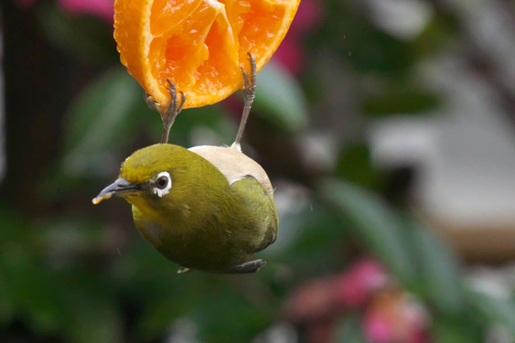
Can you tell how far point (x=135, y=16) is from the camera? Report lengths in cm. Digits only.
34.6
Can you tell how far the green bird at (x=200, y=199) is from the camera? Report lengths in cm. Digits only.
32.8
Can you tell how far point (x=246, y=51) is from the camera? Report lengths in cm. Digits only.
38.0
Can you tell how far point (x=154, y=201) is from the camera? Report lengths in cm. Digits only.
32.4
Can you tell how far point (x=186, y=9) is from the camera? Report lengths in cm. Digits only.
36.7
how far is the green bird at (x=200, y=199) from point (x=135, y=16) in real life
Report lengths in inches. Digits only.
2.0
